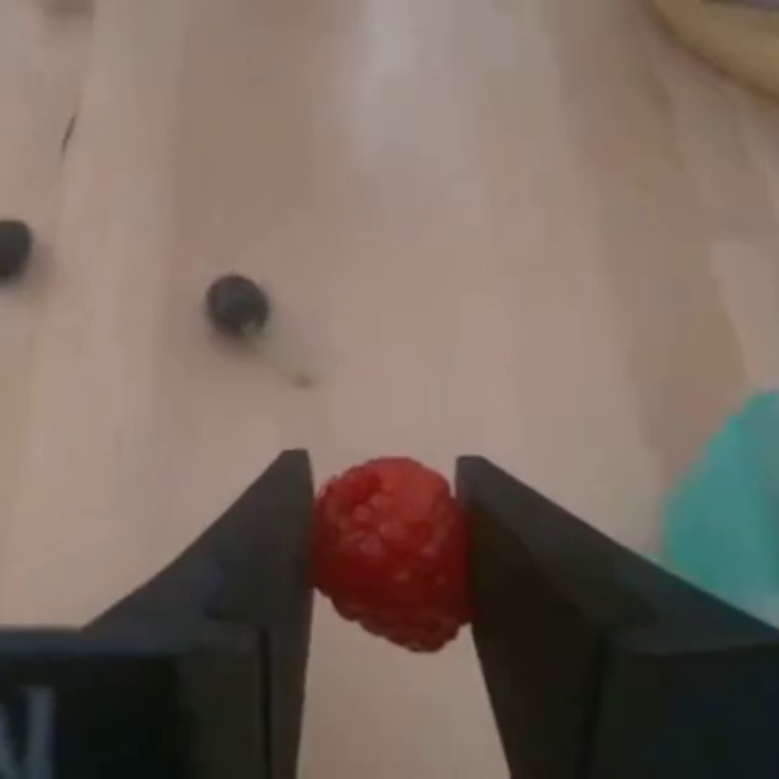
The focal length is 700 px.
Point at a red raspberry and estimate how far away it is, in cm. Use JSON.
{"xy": [390, 568], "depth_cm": 9.0}
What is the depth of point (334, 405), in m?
0.272
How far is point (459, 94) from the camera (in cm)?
34.4
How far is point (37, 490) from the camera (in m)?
0.251
